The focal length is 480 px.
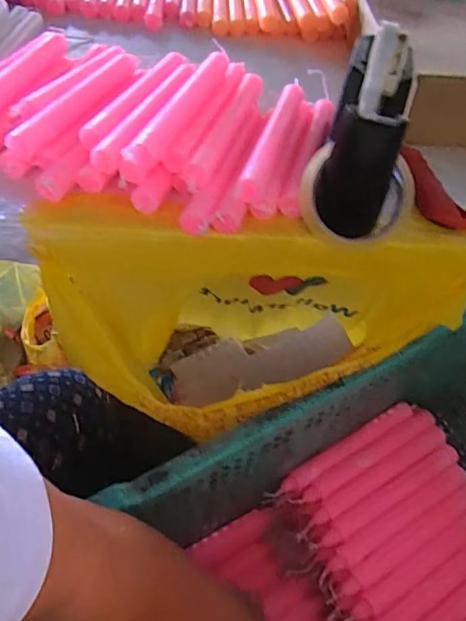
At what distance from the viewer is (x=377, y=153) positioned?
367 mm

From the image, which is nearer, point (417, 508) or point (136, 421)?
point (417, 508)

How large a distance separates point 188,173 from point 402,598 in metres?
0.463

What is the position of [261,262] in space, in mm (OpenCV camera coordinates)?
(26, -42, 432)

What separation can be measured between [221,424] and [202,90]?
314 millimetres

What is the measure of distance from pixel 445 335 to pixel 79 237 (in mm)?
380

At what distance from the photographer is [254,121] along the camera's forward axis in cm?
50.0

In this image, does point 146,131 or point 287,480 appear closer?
point 146,131

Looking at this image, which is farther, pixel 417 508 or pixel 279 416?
pixel 417 508

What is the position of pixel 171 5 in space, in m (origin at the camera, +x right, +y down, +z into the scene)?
(-0.088, -0.440, 0.697)

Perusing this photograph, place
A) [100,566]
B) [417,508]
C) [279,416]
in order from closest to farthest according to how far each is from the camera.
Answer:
1. [100,566]
2. [279,416]
3. [417,508]

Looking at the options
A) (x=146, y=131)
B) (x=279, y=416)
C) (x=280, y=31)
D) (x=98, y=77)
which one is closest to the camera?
(x=146, y=131)

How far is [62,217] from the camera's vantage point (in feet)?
1.299

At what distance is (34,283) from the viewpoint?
841mm

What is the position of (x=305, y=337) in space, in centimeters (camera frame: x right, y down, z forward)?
(8.2, 3.1, 55.0)

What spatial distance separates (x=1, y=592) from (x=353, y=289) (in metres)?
0.368

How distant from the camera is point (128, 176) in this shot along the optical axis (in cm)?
40.5

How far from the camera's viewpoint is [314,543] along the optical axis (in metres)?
0.527

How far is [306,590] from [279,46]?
72.2cm

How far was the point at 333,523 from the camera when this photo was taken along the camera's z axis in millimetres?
526

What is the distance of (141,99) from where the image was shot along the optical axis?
0.466 meters

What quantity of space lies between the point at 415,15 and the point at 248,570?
73.0 centimetres

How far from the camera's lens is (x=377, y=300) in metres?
0.470
